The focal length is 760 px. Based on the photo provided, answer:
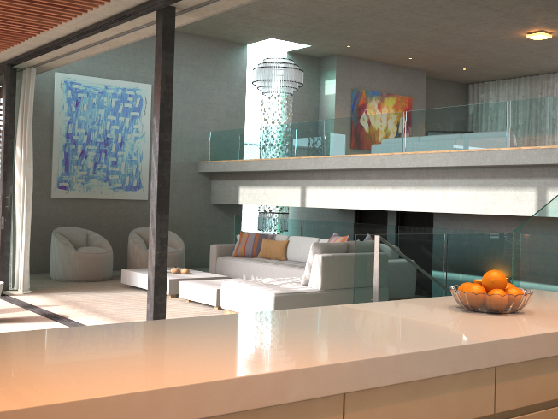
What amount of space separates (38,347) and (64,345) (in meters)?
0.07

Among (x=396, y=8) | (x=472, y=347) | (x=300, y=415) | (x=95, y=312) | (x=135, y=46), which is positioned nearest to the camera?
(x=300, y=415)

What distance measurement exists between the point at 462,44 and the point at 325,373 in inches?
508

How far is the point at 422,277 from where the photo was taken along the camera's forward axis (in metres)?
8.19

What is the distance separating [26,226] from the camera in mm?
9916

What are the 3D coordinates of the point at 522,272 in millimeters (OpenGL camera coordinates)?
(1877, -483, -5777)

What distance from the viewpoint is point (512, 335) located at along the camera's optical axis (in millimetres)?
2354

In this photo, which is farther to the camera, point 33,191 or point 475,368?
point 33,191

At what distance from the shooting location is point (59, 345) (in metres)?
2.04

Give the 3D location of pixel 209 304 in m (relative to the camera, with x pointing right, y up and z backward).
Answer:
(-0.81, -1.11, -8.93)

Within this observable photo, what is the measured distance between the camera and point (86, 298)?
962cm

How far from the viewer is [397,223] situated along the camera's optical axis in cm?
1260

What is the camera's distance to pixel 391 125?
10258 millimetres

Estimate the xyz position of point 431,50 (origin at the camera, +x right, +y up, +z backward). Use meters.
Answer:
(2.98, 3.10, -14.51)

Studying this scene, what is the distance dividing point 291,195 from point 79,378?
10.6m

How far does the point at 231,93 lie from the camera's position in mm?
14443

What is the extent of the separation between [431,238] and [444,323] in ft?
19.0

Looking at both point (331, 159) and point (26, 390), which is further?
point (331, 159)

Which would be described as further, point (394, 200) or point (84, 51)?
point (394, 200)

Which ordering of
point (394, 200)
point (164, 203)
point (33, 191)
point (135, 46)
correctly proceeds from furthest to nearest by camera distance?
point (135, 46), point (33, 191), point (394, 200), point (164, 203)

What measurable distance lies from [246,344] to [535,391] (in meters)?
0.99

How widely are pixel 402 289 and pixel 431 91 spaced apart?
34.9 feet

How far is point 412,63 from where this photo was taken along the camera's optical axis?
52.5ft
